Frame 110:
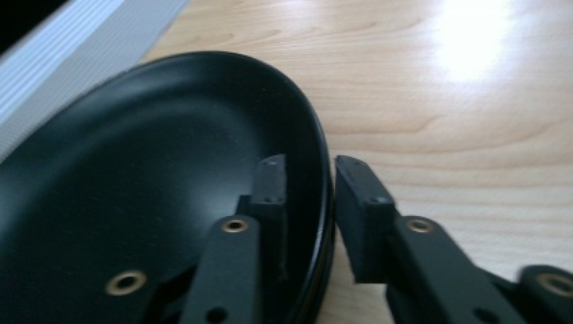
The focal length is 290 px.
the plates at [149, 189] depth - 17.4cm.
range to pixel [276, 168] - 9.2cm.
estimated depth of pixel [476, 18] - 20.2cm.
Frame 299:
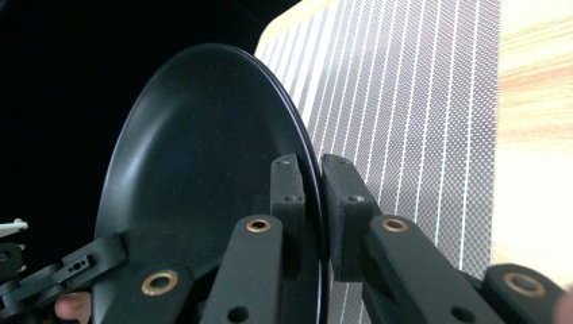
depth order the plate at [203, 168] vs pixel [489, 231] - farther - The plate at [203, 168].
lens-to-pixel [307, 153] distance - 9.8cm.
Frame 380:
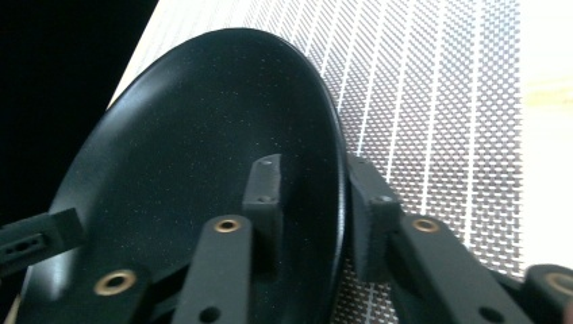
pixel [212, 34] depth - 15.4cm.
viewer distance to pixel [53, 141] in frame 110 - 19.2cm.
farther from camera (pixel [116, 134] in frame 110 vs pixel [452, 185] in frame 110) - Pixel [116, 134] in frame 110.
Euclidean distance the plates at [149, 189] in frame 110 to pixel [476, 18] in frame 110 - 24.4cm.
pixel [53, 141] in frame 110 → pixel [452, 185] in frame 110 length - 24.1cm.
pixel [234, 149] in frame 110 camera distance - 17.0cm.
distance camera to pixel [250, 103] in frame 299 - 14.3cm.
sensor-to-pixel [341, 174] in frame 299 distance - 8.9cm.
